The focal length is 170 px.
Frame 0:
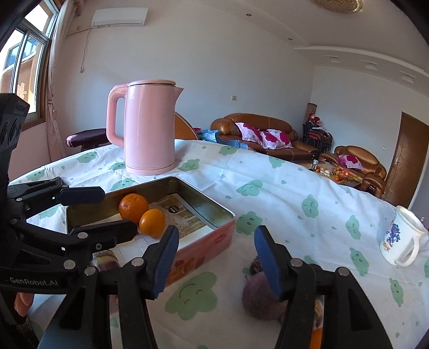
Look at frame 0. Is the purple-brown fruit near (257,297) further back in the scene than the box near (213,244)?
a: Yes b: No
b
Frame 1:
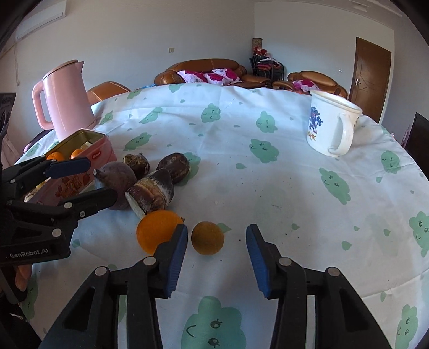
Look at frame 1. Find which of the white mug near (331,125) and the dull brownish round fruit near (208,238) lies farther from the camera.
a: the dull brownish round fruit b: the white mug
b
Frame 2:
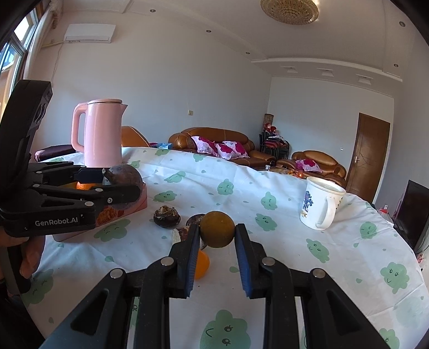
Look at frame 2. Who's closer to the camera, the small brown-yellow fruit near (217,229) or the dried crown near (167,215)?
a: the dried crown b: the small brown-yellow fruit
b
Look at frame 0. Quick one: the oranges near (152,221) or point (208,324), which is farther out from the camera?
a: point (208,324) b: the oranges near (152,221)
b
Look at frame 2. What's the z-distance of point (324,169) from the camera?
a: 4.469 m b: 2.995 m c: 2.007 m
b
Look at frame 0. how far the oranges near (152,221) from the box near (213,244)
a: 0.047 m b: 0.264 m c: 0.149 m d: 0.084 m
d
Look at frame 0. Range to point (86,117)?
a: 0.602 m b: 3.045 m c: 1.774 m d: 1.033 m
c
